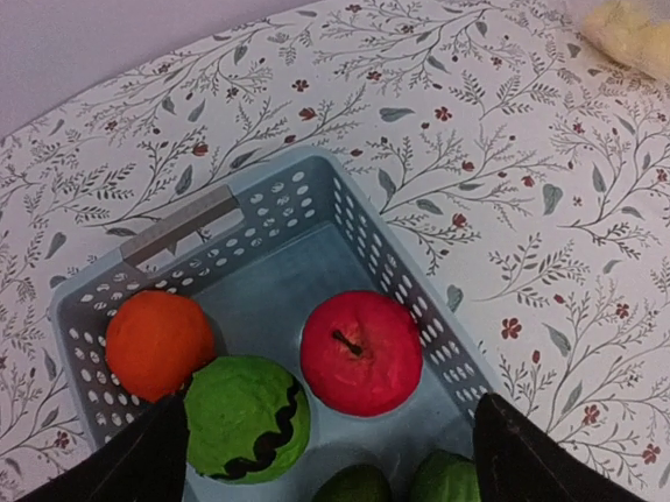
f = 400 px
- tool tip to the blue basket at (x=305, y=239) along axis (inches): 8.1
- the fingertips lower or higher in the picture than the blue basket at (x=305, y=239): lower
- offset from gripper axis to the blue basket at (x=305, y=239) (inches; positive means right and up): [-0.8, -2.3]
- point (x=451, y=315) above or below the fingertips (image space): above
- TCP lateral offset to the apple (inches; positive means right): 0.6
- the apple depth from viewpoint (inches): 8.0
